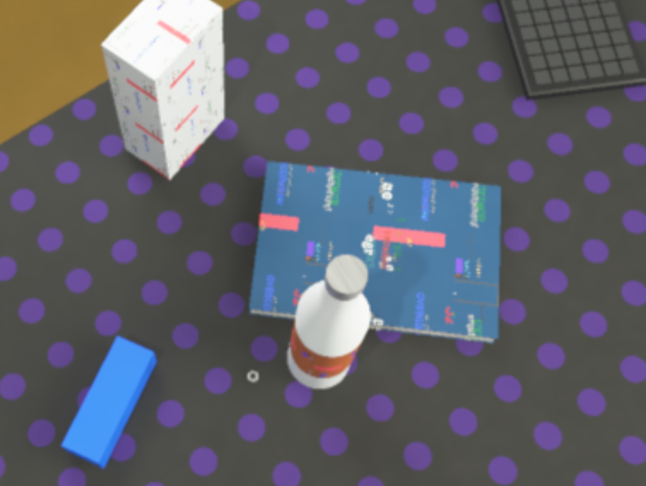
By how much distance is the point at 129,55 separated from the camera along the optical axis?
2.478 ft

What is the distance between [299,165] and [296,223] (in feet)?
0.220

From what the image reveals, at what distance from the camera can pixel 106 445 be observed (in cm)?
77.5

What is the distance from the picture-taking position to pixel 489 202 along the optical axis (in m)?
0.926

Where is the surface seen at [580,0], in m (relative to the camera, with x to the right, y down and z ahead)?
(0.283, -0.268, 1.035)

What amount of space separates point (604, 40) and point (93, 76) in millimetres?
1248

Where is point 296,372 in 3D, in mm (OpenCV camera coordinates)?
(-25, 122, 832)

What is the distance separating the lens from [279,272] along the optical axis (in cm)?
87.4

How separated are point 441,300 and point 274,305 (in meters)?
0.164

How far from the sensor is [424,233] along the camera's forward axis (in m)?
0.906

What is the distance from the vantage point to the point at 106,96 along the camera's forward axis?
952 mm

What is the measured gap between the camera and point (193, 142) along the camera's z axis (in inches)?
36.15

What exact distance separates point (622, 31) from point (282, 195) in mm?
423

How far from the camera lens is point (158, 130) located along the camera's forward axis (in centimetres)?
83.3

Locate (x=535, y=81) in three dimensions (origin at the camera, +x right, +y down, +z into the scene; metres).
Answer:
(0.225, -0.172, 0.987)

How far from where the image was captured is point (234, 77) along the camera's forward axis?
97.5 centimetres
